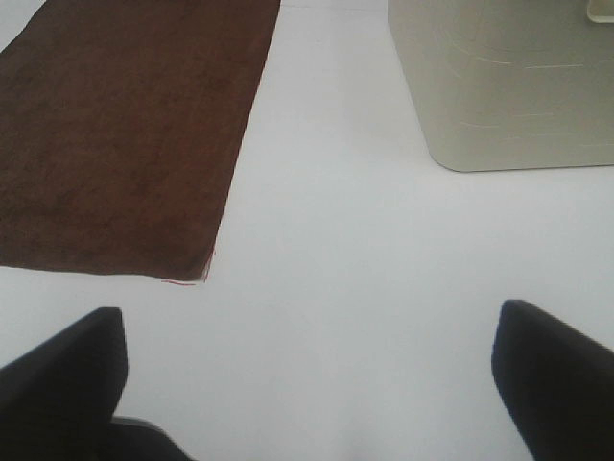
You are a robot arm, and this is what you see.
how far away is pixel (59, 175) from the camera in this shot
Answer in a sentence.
The distance from the camera to pixel (59, 175) is 46.6 centimeters.
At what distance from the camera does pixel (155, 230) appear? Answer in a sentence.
The distance from the camera to pixel (155, 230) comes out to 42.5 centimeters.
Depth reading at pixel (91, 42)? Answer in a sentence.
The depth at pixel (91, 42) is 60.3 centimeters.
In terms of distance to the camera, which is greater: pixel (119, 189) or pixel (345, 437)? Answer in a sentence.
Of pixel (119, 189) and pixel (345, 437), the one farther from the camera is pixel (119, 189).
